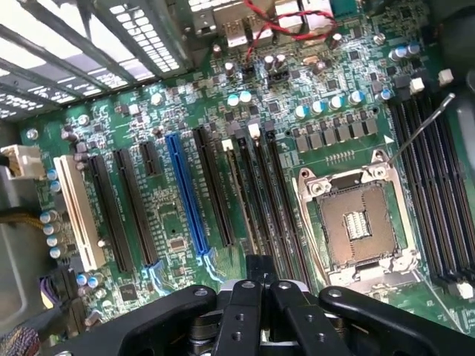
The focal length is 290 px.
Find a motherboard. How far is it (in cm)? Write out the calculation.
Position in the image: (256, 153)
Opposite edges: (44, 167), (466, 167)
Size in the image = 466 − 44 = 422 px
True size ≈ 31.8 cm
Depth = focal length × true size / size in the image = 290 × 31.8 / 422 = 21.9 cm
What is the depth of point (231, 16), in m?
0.19
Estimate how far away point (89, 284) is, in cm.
21.7
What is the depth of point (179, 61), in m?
0.20
